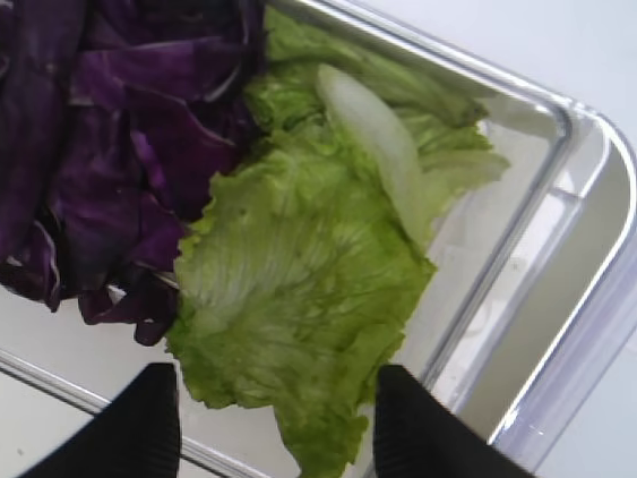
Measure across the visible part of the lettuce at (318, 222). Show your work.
Actual size: about 12.0 cm
Edges: (225, 407), (399, 65)
Size in pixels = sqrt((399 - 225)^2 + (407 - 65)^2) = 384 px
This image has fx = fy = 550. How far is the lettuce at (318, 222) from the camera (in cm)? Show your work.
Depth = focal length * actual size / size in pixels = 550 * 12.0 / 384 = 17.2 cm
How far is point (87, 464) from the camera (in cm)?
7.9
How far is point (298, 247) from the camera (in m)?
0.175
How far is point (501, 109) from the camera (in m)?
0.167
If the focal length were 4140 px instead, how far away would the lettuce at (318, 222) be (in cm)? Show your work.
Depth = focal length * actual size / size in pixels = 4140 * 12.0 / 384 = 129.4 cm
